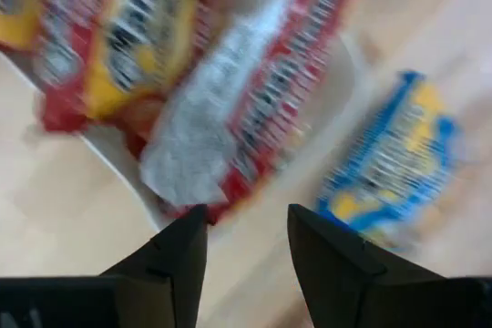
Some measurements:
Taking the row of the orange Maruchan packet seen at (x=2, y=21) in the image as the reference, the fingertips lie below it.
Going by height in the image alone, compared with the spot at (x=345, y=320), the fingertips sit higher.
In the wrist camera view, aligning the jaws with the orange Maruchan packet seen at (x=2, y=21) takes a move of 9.8 cm to the left and 7.1 cm up.
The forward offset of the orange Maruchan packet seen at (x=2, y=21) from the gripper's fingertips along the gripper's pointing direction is 3.3 cm.
